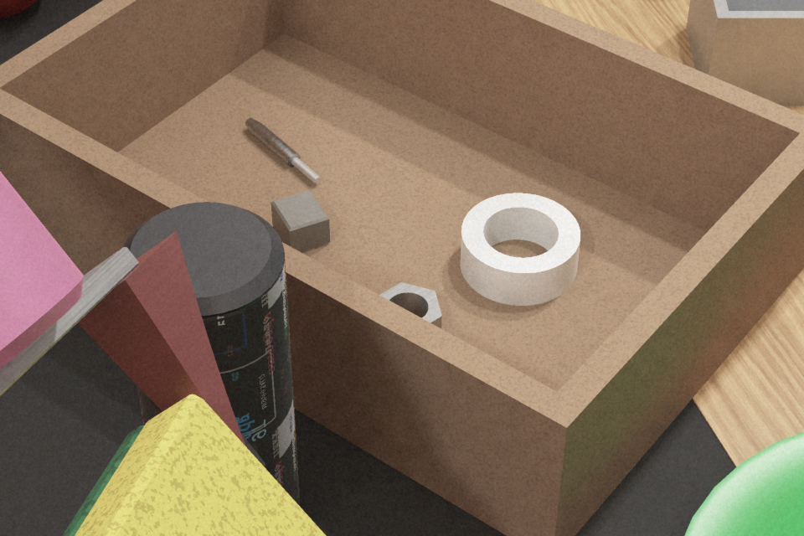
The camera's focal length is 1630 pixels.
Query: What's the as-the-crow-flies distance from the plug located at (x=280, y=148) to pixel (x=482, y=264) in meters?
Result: ~0.127m.
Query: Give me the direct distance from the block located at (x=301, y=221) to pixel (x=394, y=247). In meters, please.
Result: ~0.043m.
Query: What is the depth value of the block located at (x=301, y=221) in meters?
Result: ~0.701m.
